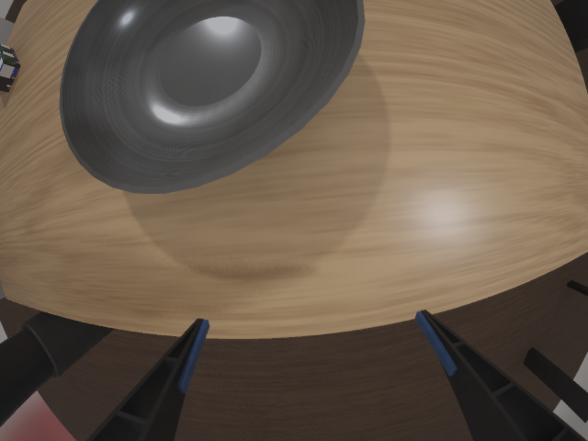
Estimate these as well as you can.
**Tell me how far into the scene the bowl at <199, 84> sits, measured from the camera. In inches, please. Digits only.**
4.9

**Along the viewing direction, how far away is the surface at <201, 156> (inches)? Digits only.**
4.5

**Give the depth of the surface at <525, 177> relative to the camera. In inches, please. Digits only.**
5.2

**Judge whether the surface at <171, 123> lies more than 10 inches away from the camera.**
no

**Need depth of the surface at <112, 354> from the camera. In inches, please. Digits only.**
47.5

